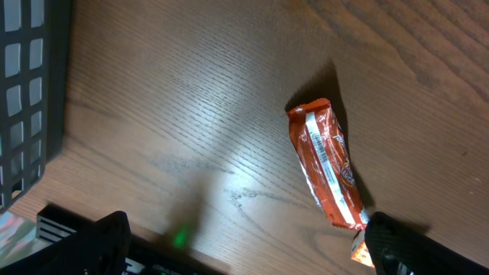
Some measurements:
Prompt: Give the lateral move that would center the gripper on the orange packet at <315, 130>.
Response: 65 mm right

Prompt: Advance the TCP 110 mm along its approach direction: would it remain short of the orange packet at <315, 130>? Write 1 for yes and 0 for no.
Response: 1

